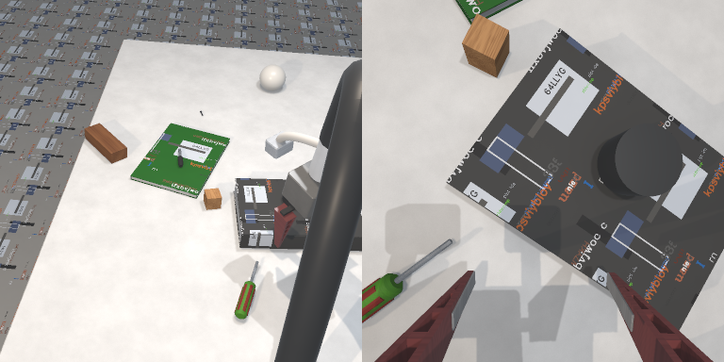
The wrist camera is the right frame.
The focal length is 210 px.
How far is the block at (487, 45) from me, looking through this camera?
17.2 cm
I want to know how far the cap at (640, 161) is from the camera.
14.8 cm
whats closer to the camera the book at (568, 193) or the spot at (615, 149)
The spot at (615, 149)
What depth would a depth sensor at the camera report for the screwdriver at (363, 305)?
15.8 cm
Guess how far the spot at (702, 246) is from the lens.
18.7 cm
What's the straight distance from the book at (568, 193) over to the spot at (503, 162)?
5.8 cm
